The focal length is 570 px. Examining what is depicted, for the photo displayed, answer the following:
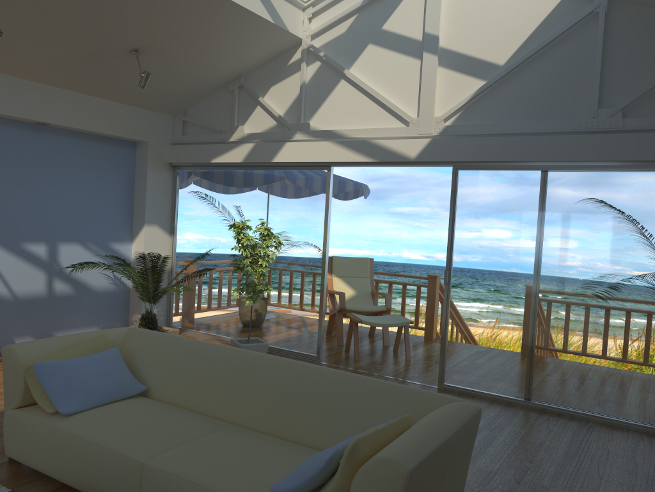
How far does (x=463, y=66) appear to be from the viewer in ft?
16.2

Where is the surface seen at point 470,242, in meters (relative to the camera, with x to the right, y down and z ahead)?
(1.23, -0.03, 4.89)

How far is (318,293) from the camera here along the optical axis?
576 centimetres

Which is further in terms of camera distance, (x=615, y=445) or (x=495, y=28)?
(x=495, y=28)

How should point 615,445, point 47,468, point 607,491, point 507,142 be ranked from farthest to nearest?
point 507,142
point 615,445
point 607,491
point 47,468

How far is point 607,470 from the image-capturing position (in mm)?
3482

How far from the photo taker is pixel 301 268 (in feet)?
19.3

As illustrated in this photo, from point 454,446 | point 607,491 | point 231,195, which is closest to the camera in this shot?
point 454,446

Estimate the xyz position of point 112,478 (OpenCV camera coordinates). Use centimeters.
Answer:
(-97, 104, 255)

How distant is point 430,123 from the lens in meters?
5.04

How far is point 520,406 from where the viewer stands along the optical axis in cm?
466

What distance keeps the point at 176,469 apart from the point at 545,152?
11.8 feet

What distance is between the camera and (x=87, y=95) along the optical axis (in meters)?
5.74

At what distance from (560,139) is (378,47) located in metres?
1.93

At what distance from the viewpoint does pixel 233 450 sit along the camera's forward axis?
8.50ft

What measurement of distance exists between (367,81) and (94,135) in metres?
2.97

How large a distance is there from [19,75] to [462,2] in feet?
13.1

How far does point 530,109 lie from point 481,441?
2.64 metres

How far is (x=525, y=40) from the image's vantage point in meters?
4.67

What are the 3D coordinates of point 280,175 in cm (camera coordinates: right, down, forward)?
(-50, -74, 600)

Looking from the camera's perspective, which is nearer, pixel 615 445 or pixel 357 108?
pixel 615 445

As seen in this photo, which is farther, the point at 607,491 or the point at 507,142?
the point at 507,142

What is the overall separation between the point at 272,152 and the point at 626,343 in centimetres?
367
